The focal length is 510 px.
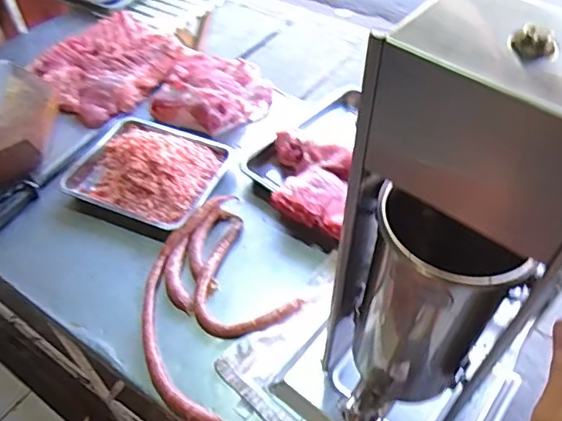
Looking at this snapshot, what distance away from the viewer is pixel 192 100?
118.6 centimetres

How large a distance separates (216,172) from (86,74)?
46.3 centimetres

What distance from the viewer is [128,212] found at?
1.02 meters

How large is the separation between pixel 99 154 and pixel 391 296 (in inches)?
31.03

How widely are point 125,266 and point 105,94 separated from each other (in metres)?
0.50

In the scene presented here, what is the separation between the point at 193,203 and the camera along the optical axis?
1040mm

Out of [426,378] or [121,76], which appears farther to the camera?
[121,76]

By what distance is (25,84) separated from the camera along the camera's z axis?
1.14 meters

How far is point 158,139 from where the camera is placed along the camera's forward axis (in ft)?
3.51

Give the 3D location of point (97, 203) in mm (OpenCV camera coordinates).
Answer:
(-361, -12, 1035)

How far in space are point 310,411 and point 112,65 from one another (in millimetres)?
982

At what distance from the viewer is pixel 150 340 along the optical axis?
83.5cm

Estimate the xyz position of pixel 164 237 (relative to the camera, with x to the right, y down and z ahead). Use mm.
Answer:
(-222, 54, 997)

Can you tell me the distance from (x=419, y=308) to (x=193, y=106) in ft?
2.60

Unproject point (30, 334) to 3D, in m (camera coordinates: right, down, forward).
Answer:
(-0.663, 0.332, 1.391)

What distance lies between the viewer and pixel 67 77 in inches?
50.62

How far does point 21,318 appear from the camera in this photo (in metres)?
1.42

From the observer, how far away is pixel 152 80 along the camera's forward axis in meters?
1.30

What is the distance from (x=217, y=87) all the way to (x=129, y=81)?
9.48 inches

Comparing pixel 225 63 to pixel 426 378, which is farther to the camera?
pixel 225 63
